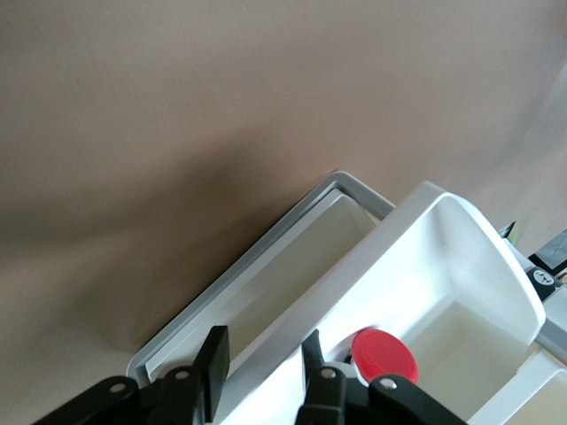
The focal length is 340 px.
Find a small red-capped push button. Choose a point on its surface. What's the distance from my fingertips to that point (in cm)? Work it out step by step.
Where the fingertips would meet: pixel (264, 346), depth ≈ 16.4 cm
Small red-capped push button: pixel (378, 353), depth ≈ 17.9 cm
Forward = object depth − fingertip depth = 17.9 − 16.4 = 1.5 cm
Right of the fingertips ≈ 5.9 cm
Down from the fingertips ≈ 1.0 cm
Total distance = √(forward² + right² + down²) = √(1.5² + 5.9² + 1.0²) = 6.2 cm
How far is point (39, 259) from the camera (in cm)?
23.3
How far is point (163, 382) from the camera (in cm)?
11.3
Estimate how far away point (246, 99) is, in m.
0.25
